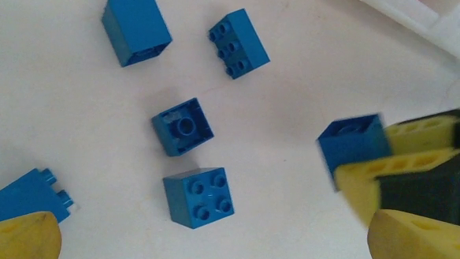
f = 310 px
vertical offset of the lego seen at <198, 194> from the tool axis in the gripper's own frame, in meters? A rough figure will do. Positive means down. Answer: 0.06
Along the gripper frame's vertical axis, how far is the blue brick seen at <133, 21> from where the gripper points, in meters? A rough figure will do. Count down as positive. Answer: -0.04
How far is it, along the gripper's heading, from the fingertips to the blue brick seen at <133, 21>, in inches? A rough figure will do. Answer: 5
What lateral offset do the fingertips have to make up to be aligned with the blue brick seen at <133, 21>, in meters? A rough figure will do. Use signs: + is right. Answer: -0.05
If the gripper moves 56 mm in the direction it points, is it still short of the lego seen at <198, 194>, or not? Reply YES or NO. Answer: YES
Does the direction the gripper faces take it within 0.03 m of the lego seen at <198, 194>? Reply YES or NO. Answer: NO
